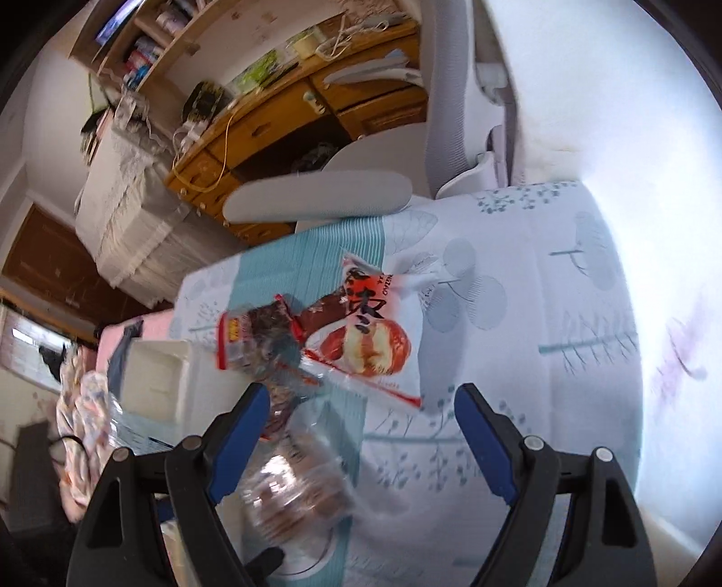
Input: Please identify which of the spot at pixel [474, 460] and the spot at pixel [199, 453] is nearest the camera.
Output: The spot at pixel [199, 453]
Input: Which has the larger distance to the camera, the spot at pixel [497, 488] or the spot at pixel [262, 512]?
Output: The spot at pixel [262, 512]
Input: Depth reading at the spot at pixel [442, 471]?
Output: 16.9cm
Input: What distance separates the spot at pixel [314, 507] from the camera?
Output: 15.9cm
